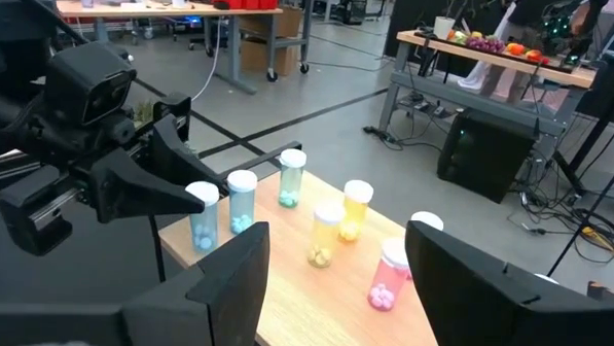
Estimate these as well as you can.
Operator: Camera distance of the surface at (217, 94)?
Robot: About 316.7 cm.
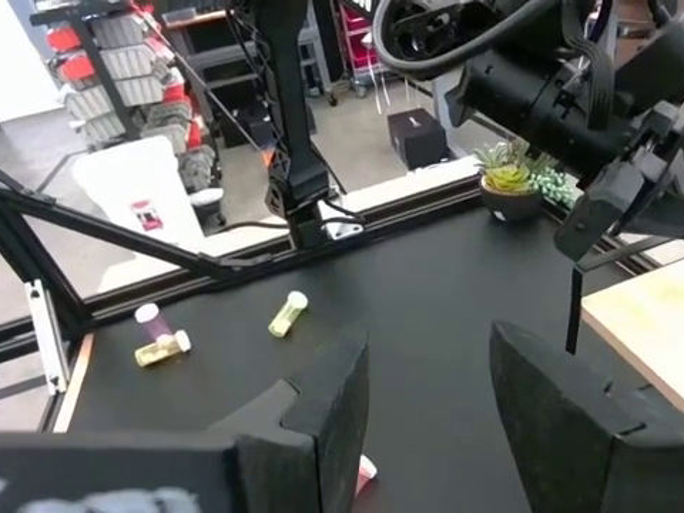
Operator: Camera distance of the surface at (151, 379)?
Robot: About 59.2 cm.
